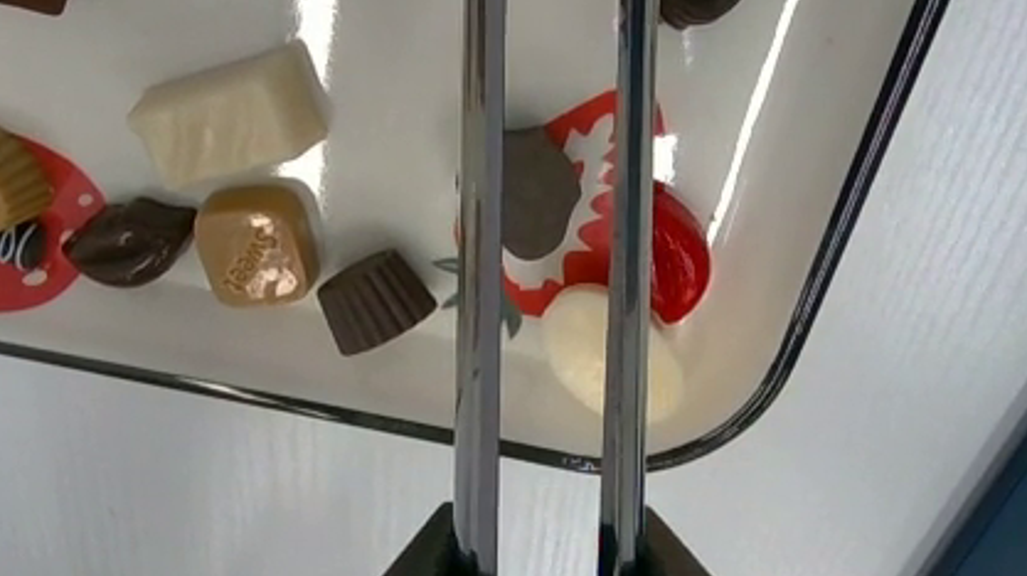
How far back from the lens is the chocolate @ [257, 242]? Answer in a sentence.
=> The camera is separated from the chocolate @ [257, 242] by 21.9 centimeters.
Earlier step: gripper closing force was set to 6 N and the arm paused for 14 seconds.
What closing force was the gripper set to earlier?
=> The gripper closing force was set to 6 N.
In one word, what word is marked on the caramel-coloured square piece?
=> Sweet
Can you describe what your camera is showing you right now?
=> I'm looking down at a white tray with a dark rim, resting on a pale surface. Inside it are several sweets that look like chocolates, in brown, caramel, cream and shiny red, over red printed decorations. Two metal gripper fingers cross the middle of the view.
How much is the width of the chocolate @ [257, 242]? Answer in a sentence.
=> The span of the chocolate @ [257, 242] from edge to edge is 2.6 centimeters.
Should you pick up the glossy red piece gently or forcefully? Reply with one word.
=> Gently
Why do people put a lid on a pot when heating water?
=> To make it boil faster
